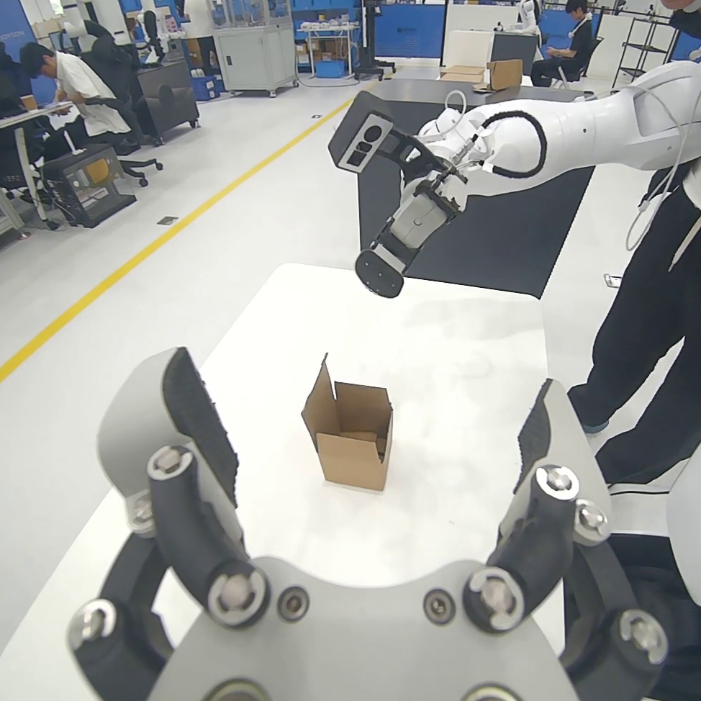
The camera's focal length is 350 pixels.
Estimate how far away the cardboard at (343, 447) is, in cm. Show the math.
Real size ~ 13.2 cm
Opposite edges: (336, 482), (356, 384)
Size in pixels = sqrt((356 - 336)**2 + (482 - 384)**2) = 100 px
Distance from the camera = focal length * real size / size in pixels = 350 * 13.2 / 100 = 46.2 cm
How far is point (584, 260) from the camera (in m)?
2.009
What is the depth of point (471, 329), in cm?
65.7
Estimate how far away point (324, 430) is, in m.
0.450
